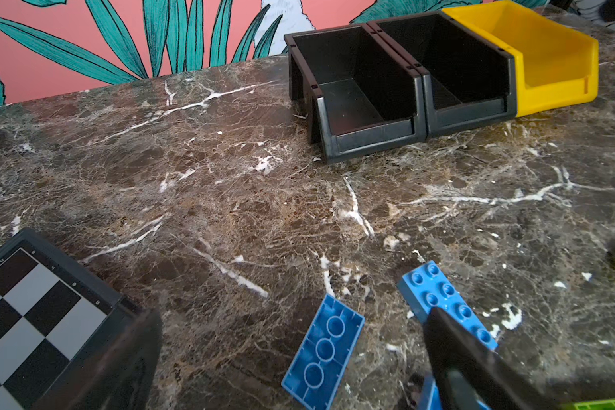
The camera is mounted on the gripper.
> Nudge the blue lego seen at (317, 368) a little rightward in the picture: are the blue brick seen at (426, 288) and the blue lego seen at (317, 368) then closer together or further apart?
closer together
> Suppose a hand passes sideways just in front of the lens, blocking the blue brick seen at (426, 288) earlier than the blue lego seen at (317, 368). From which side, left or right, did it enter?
right
